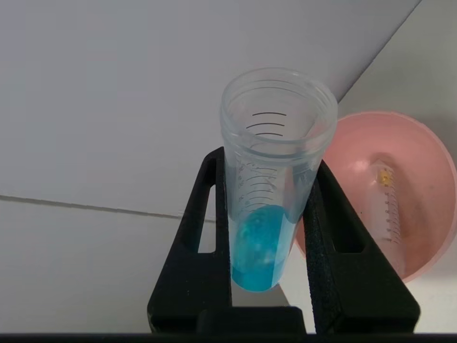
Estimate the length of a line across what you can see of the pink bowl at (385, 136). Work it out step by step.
Actual size ≈ 12.8 cm
Edges: (357, 114), (446, 248)
Size in the image = sqrt((446 - 357)^2 + (248 - 114)^2) = 161 px
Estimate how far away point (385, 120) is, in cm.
25.9
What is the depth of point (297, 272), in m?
0.398
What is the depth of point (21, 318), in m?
0.395
